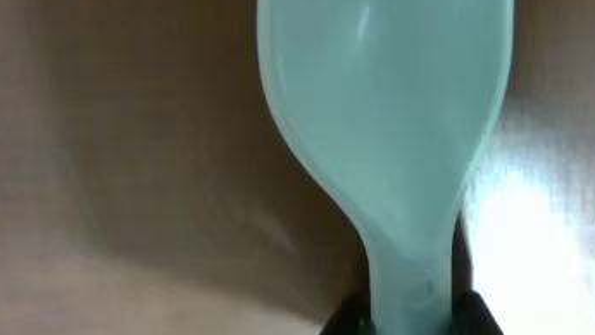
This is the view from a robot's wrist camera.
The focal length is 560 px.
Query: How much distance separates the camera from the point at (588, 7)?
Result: Roughly 72 millimeters.
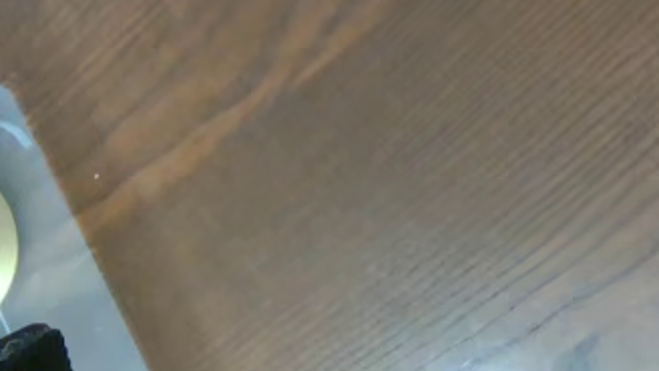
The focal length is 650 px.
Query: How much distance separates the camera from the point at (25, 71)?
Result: Roughly 378 millimeters.
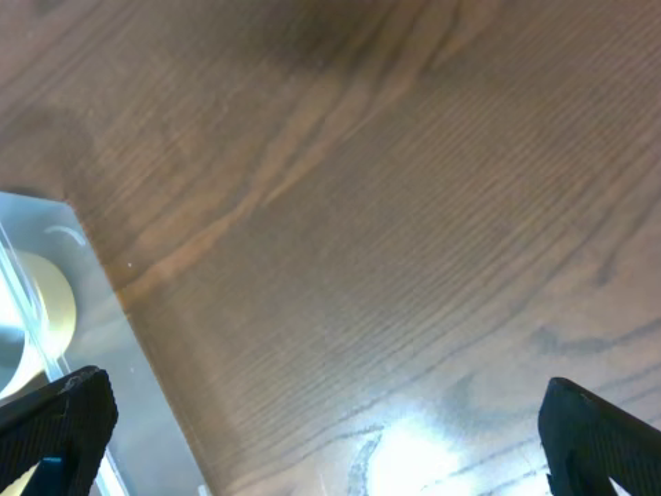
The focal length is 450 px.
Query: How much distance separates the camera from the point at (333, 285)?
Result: Roughly 323 millimeters.
